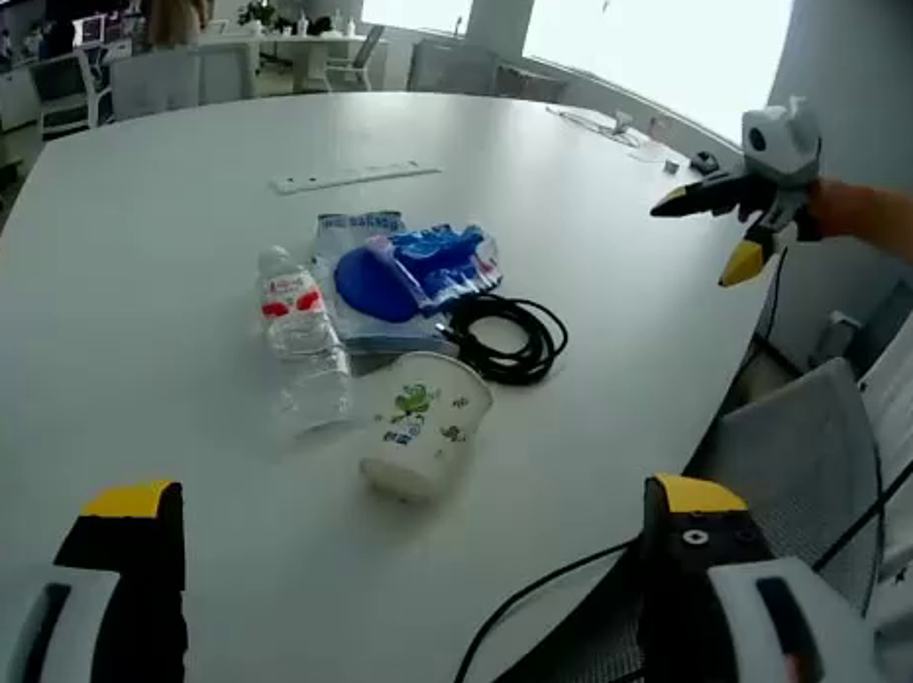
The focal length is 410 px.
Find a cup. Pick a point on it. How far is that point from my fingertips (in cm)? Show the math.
Where the fingertips would meet: pixel (405, 463), depth ≈ 12.4 cm
Cup: pixel (421, 426), depth ≈ 23.5 cm
Forward = object depth - fingertip depth = 23.5 - 12.4 = 11.1 cm
Right of the fingertips ≈ 0.7 cm
Down from the fingertips ≈ 2.1 cm
Total distance = sqrt(forward^2 + right^2 + down^2) = sqrt(11.1^2 + 0.7^2 + 2.1^2) = 11.3 cm
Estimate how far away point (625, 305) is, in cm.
47.4
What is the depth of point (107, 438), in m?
0.231
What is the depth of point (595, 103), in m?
2.280
